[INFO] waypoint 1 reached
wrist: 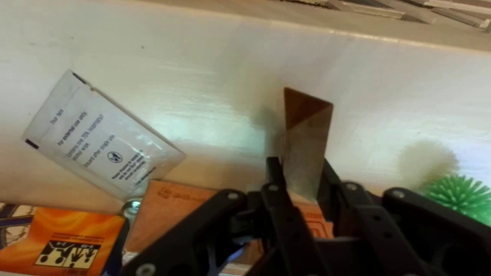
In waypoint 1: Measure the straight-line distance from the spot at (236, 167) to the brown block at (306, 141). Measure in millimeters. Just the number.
63
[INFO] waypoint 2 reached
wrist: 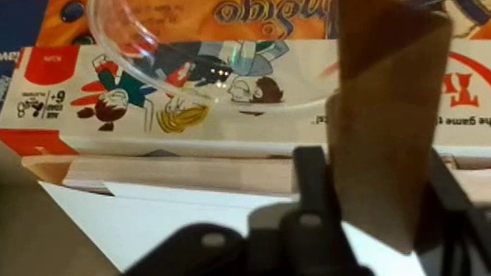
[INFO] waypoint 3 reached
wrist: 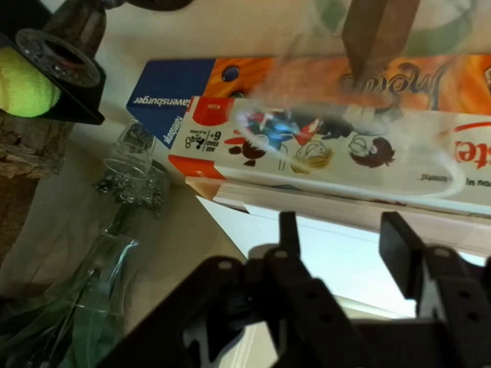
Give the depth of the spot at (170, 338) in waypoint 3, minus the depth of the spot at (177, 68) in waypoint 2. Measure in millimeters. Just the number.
-216
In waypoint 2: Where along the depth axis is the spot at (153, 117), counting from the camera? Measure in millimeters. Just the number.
301
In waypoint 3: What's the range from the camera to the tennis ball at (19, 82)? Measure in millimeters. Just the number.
336
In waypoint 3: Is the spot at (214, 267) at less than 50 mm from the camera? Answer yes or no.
no
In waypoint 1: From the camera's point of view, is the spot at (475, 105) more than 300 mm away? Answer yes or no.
no
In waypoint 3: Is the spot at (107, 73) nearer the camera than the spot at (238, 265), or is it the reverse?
spot at (238, 265)
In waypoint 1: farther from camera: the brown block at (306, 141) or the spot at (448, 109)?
spot at (448, 109)
